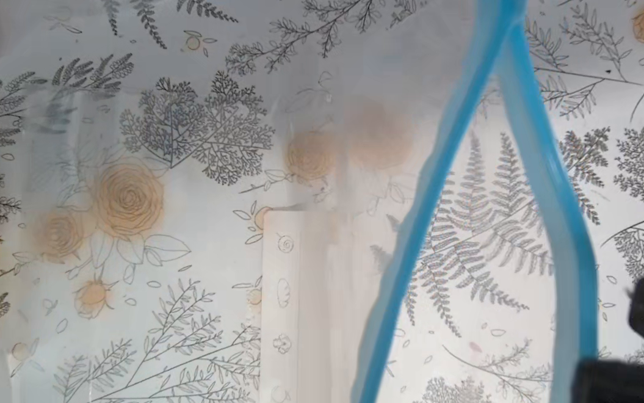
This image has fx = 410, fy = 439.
From where the picture was taken, the point at column 121, row 324 is about 24cm away.
The estimated depth of the point at column 245, row 41 from the camera is 24cm.
Looking through the camera, the point at column 211, row 54 is about 24cm away.
